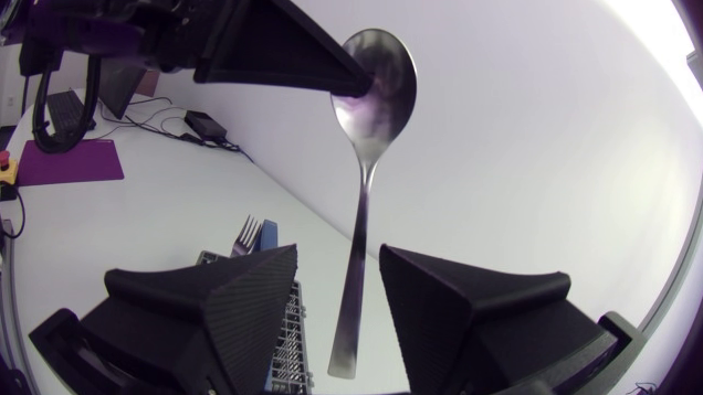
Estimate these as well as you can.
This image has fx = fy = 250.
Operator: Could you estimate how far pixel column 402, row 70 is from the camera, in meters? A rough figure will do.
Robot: The camera is 0.13 m from pixel column 402, row 70.
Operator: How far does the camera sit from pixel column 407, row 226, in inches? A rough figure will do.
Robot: The depth is 29 in.
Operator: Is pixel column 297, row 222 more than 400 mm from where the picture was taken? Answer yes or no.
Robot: Yes.
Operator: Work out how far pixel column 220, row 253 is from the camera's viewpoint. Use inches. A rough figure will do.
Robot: I'd say 18 in.
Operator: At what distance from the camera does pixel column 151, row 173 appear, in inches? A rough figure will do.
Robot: Close to 21 in.
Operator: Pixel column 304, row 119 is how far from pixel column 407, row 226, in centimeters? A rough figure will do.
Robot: 51 cm or so.
